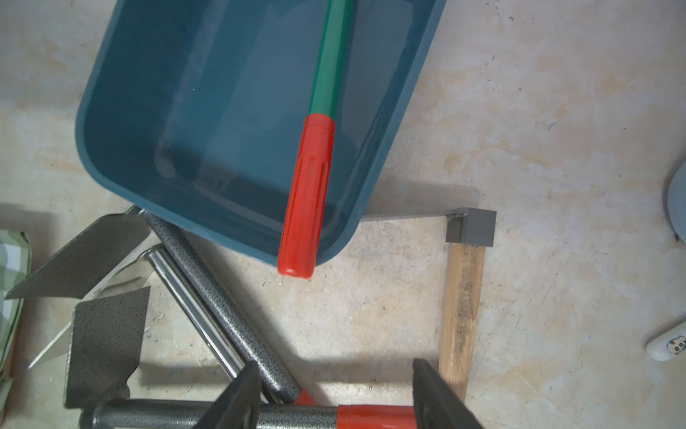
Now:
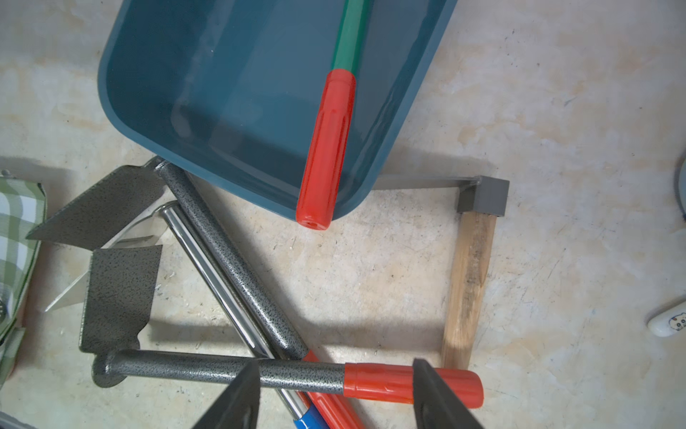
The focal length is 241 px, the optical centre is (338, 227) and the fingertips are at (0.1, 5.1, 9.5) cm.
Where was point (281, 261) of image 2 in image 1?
[271, 297]
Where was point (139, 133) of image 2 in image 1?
[118, 185]
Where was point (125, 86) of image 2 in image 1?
[104, 136]
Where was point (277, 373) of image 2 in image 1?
[268, 420]
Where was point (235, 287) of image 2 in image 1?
[224, 330]
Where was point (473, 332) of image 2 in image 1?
[467, 365]
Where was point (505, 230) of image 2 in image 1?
[496, 257]
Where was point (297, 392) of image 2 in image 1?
out of view
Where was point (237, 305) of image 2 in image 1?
[226, 347]
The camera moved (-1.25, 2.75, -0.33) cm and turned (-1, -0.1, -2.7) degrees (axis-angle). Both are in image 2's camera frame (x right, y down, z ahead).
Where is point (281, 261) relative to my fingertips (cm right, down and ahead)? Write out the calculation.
Match in image 1: (271, 297)
Lens distortion: small, but non-square pixels can throw off triangulation
Depth by eye ≈ 25.7 cm
Right of the camera ≈ -6.1 cm
Down from the camera ≈ 3.4 cm
Offset = (right, down, depth) - fingertips = (-6.1, 3.4, 25.7) - (0.1, 5.1, 9.5) = (-6.2, -1.7, 16.2) cm
Would the fingertips close on that exact spot? no
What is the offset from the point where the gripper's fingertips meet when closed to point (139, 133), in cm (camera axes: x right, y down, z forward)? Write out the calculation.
Match in image 1: (118, 185)
Lens distortion: small, but non-square pixels can throw off triangulation
Depth by eye ≈ 19.2 cm
Right of the camera ≈ -15.9 cm
Down from the camera ≈ -7.0 cm
Offset = (right, down, depth) - fingertips = (-15.9, -7.0, 19.2) - (0.1, 5.1, 9.5) = (-16.0, -12.1, 9.7) cm
Would the fingertips close on that exact spot? no
